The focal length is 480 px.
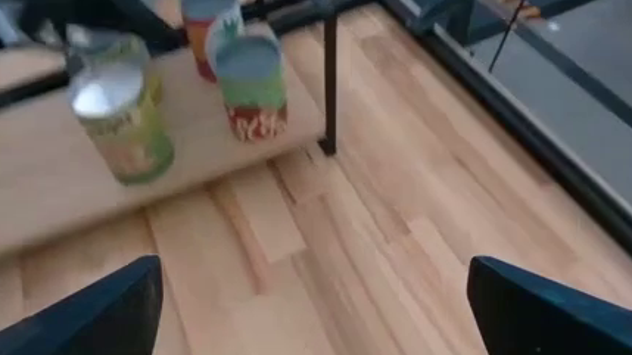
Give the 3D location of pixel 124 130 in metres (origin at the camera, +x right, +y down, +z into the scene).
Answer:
(-0.166, -0.041, 0.401)

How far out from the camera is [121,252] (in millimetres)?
463

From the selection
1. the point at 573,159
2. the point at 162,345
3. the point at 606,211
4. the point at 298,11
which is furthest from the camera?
the point at 298,11

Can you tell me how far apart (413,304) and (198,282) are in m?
0.20

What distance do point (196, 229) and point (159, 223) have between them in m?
0.04

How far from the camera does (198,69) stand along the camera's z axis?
541 mm

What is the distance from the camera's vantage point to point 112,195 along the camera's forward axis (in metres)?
0.45

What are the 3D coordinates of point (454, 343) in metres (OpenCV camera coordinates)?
(0.114, 0.139, 0.402)

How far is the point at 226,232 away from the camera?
0.47m

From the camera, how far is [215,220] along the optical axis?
1.583ft

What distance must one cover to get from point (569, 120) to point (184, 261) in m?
1.52

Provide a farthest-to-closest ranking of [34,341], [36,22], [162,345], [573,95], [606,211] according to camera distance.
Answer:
1. [573,95]
2. [606,211]
3. [162,345]
4. [36,22]
5. [34,341]

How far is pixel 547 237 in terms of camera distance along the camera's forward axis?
460 mm

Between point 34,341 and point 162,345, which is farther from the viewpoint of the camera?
point 162,345

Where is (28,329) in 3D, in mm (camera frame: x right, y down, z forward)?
(-42, 22, 66)

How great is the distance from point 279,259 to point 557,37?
180.1 centimetres

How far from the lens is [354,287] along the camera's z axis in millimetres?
434

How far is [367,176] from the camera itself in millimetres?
509

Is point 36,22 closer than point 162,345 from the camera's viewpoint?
Yes

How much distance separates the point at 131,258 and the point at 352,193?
23.2 centimetres

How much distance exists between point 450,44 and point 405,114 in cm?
11.9

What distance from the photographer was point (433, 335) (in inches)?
16.01

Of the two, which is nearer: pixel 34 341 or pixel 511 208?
pixel 34 341
